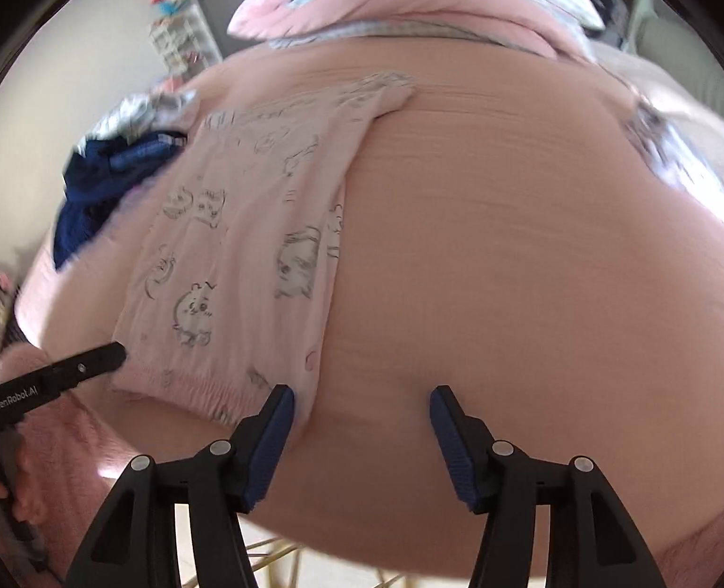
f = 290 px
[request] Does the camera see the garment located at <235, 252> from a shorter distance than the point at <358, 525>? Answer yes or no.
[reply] No.
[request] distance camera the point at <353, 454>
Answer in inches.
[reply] 5.1 in.
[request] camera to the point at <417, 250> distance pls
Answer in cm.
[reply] 18.1 cm.
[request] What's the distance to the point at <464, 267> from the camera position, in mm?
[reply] 169 mm.
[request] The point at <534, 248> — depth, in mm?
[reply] 166 mm.
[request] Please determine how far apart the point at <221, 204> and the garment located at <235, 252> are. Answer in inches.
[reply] 2.9 in.
